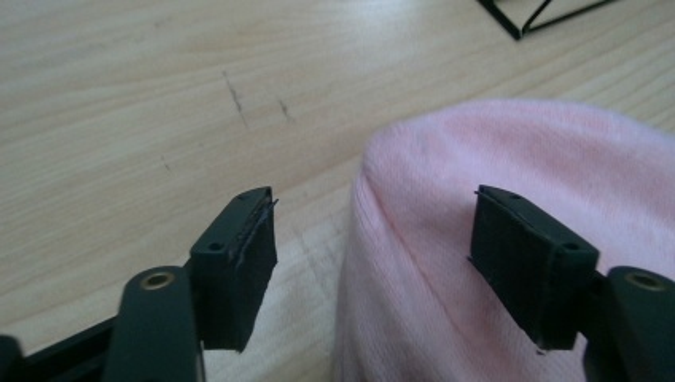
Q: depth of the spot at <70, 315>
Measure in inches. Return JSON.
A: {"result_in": 5}
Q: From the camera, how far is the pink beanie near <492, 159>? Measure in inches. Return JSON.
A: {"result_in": 6}
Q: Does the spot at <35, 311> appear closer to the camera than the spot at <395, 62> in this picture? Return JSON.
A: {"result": true}
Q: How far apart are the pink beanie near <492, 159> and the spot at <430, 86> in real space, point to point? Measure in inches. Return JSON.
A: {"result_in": 2}
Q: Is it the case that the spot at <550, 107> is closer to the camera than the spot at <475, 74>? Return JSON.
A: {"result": true}
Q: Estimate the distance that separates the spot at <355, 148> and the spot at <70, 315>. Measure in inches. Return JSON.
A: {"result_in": 5}
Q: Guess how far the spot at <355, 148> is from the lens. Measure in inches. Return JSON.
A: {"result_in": 7}
